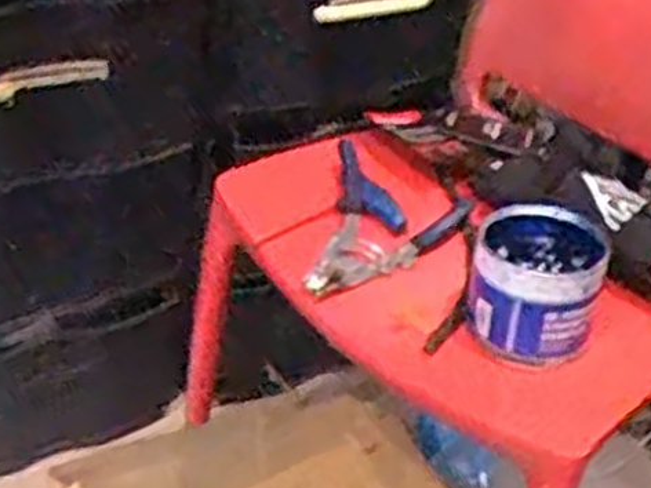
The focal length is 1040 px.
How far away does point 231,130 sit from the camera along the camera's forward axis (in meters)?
1.095

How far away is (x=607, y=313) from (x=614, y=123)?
0.410m

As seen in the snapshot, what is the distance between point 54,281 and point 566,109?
587 mm

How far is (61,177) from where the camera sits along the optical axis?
3.265 feet

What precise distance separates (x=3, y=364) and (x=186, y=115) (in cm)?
33.8

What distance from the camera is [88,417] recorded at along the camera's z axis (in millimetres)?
1211

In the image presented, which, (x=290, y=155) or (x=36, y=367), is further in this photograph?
(x=36, y=367)

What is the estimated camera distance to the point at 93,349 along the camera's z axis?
1.161 meters

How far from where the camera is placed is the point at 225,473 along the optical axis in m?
1.170

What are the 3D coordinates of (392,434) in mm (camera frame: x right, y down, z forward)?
(75, 213, 1153)

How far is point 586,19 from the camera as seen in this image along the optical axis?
3.646 ft

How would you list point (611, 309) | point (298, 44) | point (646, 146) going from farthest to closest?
point (646, 146) > point (298, 44) > point (611, 309)

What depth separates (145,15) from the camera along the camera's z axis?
2.976 feet

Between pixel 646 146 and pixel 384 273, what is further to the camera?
pixel 646 146

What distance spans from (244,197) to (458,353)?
0.238 meters

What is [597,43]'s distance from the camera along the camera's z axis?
44.31 inches

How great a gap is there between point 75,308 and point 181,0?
1.232ft

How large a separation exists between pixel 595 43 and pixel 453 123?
0.629ft

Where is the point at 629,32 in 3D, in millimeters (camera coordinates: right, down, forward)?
(331, -230, 1126)

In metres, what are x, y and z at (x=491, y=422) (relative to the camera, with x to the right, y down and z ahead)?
(0.124, 0.134, 0.774)

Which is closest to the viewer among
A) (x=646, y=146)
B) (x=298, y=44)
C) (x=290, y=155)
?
(x=290, y=155)

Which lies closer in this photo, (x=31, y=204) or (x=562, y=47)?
(x=31, y=204)

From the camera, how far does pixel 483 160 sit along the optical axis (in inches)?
39.61
